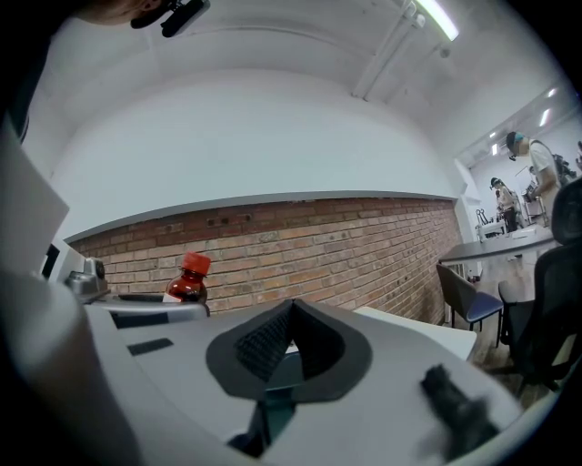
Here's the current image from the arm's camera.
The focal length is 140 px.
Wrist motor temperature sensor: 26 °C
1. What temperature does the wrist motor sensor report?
26 °C
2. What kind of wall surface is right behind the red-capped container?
The red-capped container stands in front of a brick wall surface.
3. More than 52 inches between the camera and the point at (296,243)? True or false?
False.
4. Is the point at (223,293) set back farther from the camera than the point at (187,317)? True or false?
True.
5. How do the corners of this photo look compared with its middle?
The corners are dark, while the middle is brightly lit.
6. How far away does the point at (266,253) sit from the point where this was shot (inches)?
26.9 inches, roughly.
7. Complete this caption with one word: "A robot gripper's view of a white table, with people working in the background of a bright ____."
Workspace
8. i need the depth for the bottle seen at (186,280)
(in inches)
I'd say 4.4 inches.
